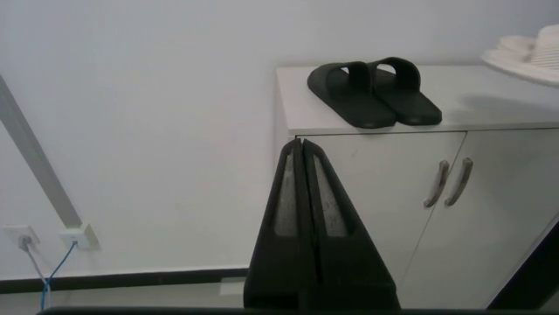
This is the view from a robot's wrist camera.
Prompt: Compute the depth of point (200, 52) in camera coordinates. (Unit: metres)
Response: The depth is 0.551 m.

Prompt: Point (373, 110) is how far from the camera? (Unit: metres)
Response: The camera is 0.370 m from point (373, 110).

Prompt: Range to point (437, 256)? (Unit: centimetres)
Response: Its depth is about 53.7 cm.

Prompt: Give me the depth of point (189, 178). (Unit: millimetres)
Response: Estimated at 706 mm.

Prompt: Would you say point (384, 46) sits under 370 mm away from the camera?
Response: No

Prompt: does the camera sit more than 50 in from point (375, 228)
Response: No

